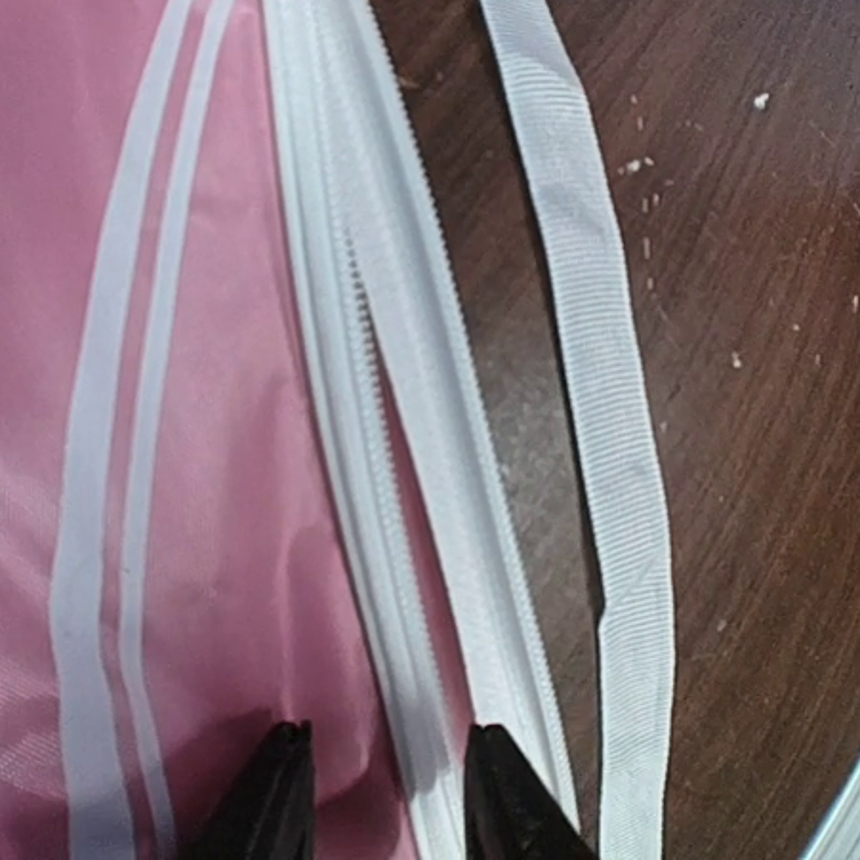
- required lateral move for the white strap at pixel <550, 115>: Right
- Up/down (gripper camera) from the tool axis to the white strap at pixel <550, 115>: Up
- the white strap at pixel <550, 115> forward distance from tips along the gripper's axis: 7 cm
